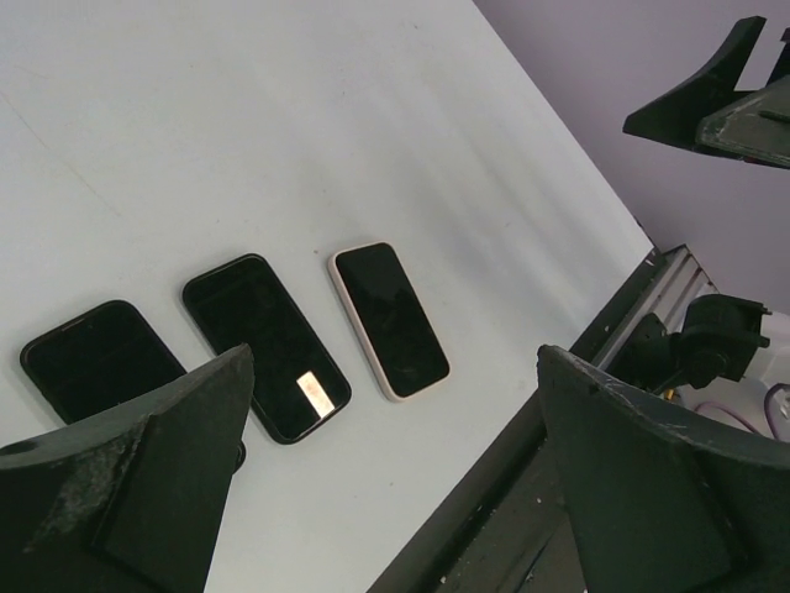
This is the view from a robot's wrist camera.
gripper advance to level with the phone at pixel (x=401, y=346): 17 cm
